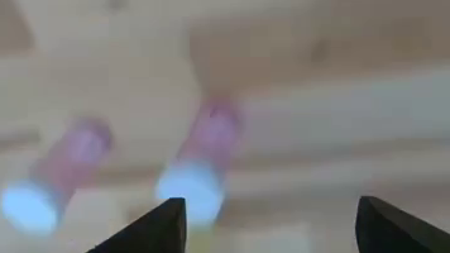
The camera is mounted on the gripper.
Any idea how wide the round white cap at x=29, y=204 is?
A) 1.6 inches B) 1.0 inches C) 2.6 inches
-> B
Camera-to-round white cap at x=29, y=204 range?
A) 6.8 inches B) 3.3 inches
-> A
